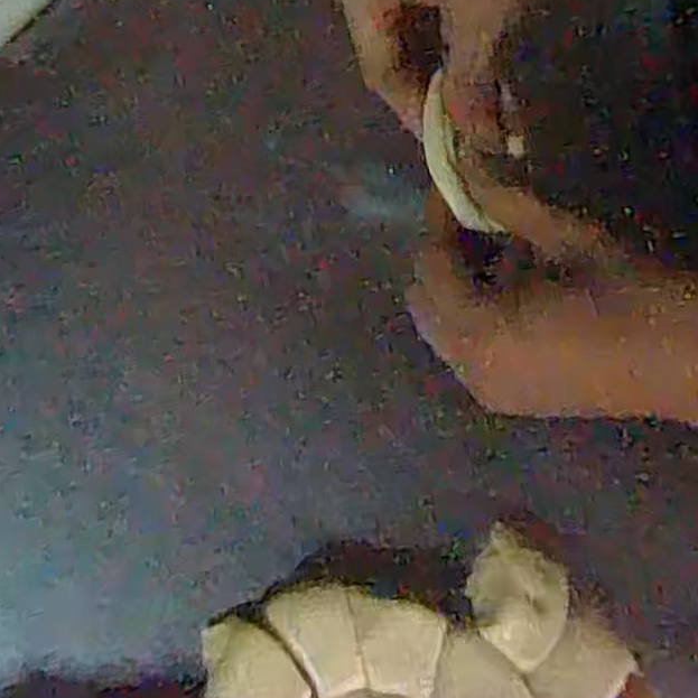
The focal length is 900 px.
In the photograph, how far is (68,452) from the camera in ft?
1.500

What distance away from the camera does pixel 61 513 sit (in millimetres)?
451

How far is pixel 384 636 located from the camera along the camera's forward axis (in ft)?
1.406

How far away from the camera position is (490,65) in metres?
0.352

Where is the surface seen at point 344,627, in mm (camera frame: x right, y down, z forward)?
(-3, 121, 430)

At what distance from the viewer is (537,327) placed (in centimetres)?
36.1

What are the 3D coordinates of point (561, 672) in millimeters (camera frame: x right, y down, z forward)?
(92, 137, 426)

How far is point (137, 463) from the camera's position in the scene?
0.458m

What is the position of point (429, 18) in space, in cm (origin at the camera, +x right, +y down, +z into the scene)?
(3.3, -13.5, 35.2)

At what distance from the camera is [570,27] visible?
1.105ft

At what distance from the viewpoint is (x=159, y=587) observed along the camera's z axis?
1.445 ft

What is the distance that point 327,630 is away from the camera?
430 mm
